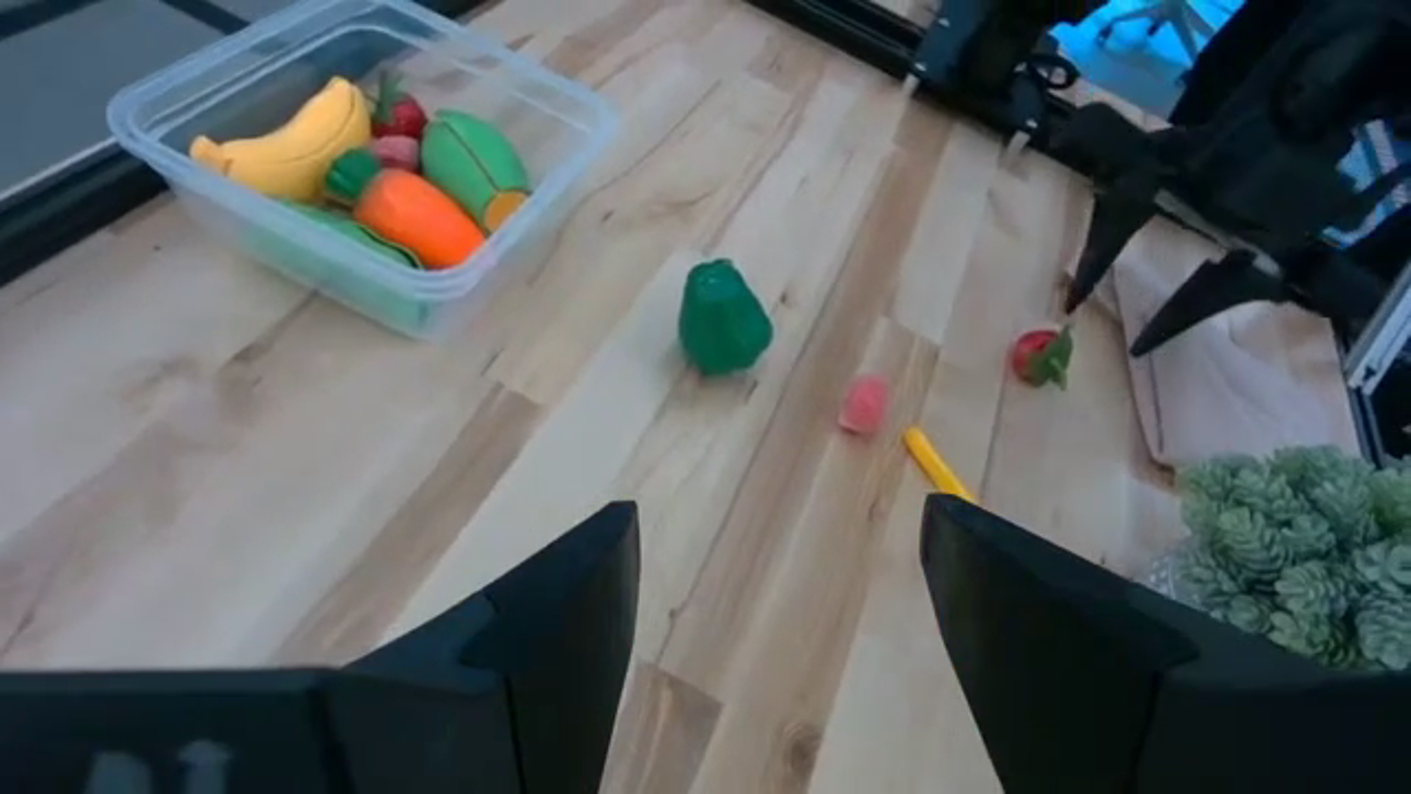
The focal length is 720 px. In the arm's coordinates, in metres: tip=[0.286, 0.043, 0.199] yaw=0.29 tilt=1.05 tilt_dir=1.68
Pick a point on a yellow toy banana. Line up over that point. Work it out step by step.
Yellow toy banana: pixel (276, 164)
Going straight down, the gripper lands at: (573, 788)
Gap right in the picture: about -0.182 m
Gap up in the picture: about 0.248 m
Picture right, in the arm's axes = (cos(yaw), sin(yaw)) = (cos(0.29), sin(0.29)) = (0.958, 0.286)
Picture up, in the arm's axes = (-sin(yaw), cos(yaw)) = (-0.286, 0.958)
Move = gap right * picture right + gap up * picture up = -0.182 * (0.958, 0.286) + 0.248 * (-0.286, 0.958) = (-0.245, 0.186) m
Goal = tip + move = (0.286, 0.043) + (-0.245, 0.186) = (0.041, 0.229) m
Length of the move = sqrt((-0.245)^2 + 0.186^2) = 0.308 m
Lined up before the move (within 0.02 m)? 0.308 >= 0.02, so no
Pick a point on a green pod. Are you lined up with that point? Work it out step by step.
Green pod: pixel (472, 166)
Going straight down, the gripper lands at: (573, 788)
Gap right in the picture: about -0.094 m
Gap up in the picture: about 0.267 m
Picture right, in the arm's axes = (cos(yaw), sin(yaw)) = (cos(0.29), sin(0.29)) = (0.958, 0.286)
Picture up, in the arm's axes = (-sin(yaw), cos(yaw)) = (-0.286, 0.958)
Move = gap right * picture right + gap up * picture up = -0.094 * (0.958, 0.286) + 0.267 * (-0.286, 0.958) = (-0.166, 0.229) m
Goal = tip + move = (0.286, 0.043) + (-0.166, 0.229) = (0.120, 0.272) m
Length of the move = sqrt((-0.166)^2 + 0.229^2) = 0.283 m
Lined up (within 0.02 m)? 0.283 >= 0.02, so no
